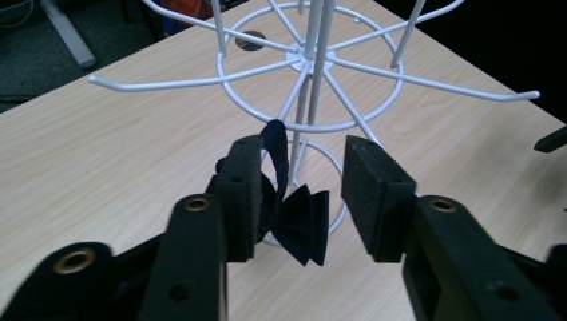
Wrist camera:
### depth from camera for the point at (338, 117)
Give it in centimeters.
around 39.6 centimeters

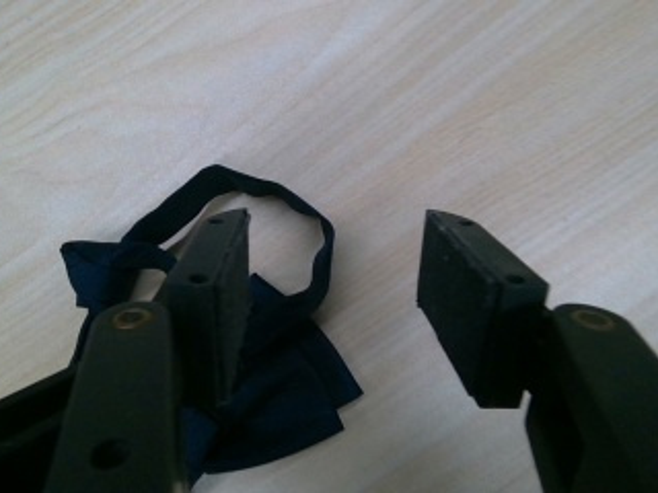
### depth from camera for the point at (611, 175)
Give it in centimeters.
around 14.5 centimeters

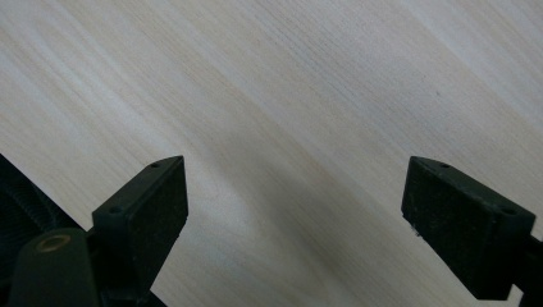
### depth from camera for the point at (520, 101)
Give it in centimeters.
around 12.9 centimeters

